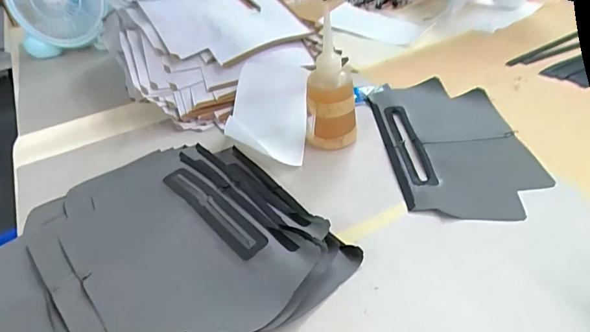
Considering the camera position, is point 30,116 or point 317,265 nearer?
point 317,265

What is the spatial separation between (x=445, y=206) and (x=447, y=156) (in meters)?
0.084

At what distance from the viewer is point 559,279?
34.7 cm

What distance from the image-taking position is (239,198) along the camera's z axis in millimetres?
430

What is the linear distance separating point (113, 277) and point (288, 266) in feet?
0.535

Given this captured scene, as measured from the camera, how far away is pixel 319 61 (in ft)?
1.662

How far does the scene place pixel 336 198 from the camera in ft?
1.524

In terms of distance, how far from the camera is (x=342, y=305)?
34.7 centimetres

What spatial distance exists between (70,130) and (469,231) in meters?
0.574

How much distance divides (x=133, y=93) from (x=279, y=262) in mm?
446

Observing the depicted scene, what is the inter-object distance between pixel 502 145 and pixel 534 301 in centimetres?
21.1

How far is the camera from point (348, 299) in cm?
35.0

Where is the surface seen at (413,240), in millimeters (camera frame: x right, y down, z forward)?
(111, 70, 393)

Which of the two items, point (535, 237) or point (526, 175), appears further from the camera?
point (526, 175)

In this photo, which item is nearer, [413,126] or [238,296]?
[238,296]

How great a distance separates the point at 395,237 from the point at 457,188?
10.1cm

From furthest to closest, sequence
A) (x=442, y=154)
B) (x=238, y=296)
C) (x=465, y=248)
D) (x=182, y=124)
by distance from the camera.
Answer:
(x=182, y=124) > (x=442, y=154) > (x=465, y=248) > (x=238, y=296)

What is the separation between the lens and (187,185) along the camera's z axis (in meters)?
0.466

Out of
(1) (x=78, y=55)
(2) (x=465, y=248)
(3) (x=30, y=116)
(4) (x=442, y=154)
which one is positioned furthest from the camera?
(3) (x=30, y=116)

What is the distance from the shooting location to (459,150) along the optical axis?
1.636 ft

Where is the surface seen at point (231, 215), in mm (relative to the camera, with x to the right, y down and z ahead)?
(-63, 49, 413)

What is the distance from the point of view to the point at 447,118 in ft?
1.876

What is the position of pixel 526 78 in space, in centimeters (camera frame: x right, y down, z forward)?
(35.1, -13.2, 63.3)
